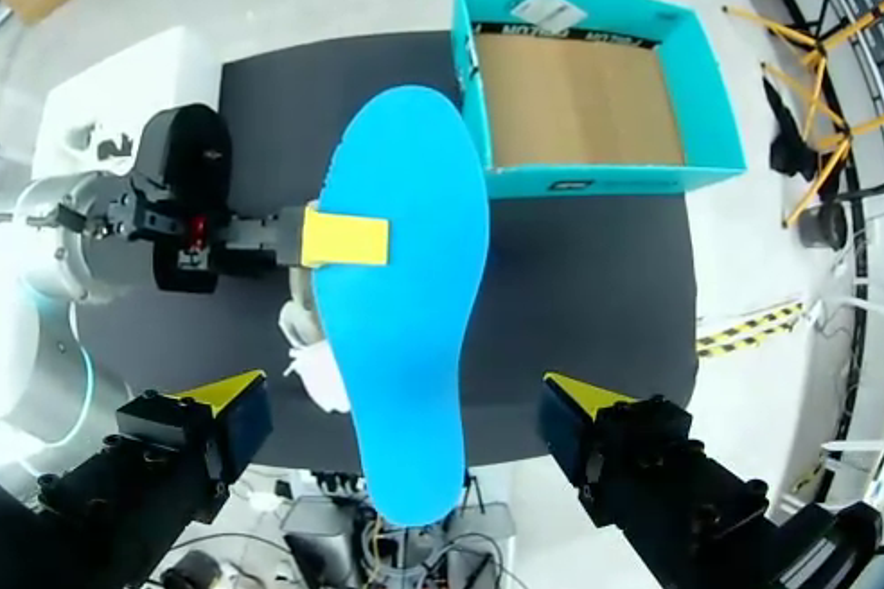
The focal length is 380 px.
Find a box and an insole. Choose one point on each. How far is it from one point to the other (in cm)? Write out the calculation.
Box: at (593, 92), depth ≈ 53.9 cm
Insole: at (405, 327), depth ≈ 18.2 cm
Difference in the image plane ≈ 42.8 cm
Depth difference = 53.9 - 18.2 = 35.7 cm
Total distance = √(difference in the image plane² + depth difference²) = √(42.8² + 35.7²) = 55.7 cm
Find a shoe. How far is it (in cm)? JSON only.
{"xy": [311, 363], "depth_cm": 47.1}
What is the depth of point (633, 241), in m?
0.527
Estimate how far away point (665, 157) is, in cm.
52.4
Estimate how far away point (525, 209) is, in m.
0.540
